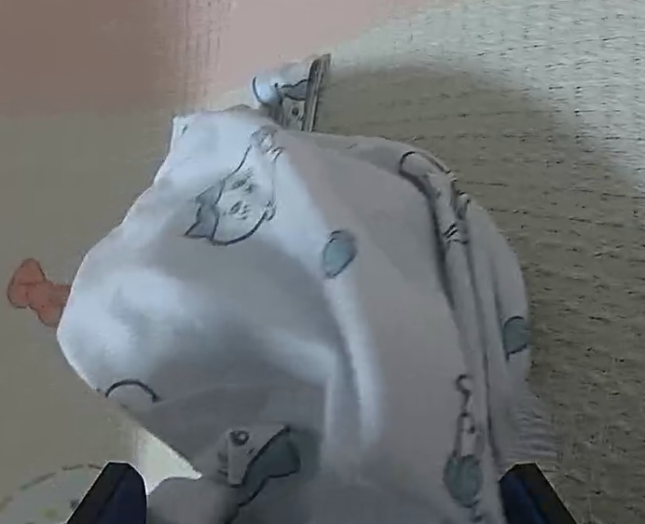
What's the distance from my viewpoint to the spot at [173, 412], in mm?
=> 133 millimetres.
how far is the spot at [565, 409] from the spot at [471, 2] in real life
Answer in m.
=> 0.166 metres.
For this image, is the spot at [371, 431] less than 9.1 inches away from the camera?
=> Yes.
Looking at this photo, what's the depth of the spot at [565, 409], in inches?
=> 5.9 inches.
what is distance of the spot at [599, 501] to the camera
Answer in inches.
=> 5.3 inches.
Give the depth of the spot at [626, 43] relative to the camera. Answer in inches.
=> 6.0 inches.
